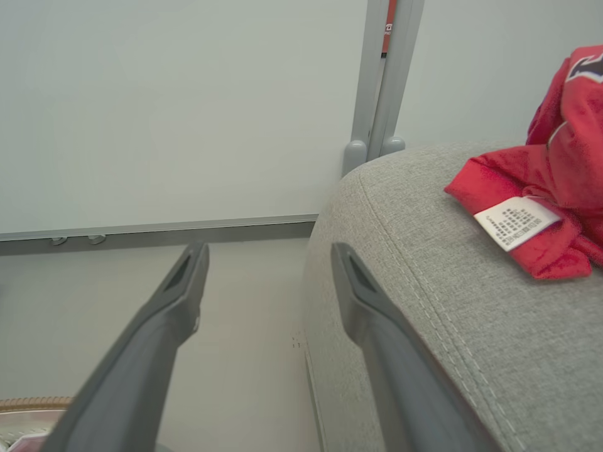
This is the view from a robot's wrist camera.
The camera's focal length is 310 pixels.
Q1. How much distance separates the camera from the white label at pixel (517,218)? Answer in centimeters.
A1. Estimated at 16.2cm.

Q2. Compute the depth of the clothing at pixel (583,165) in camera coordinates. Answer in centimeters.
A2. Roughly 13.4cm.

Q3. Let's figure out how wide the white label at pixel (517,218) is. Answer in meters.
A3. Looks like 0.031m.

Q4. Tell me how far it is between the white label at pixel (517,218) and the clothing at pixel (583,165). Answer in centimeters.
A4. Around 3.7cm, point to point.

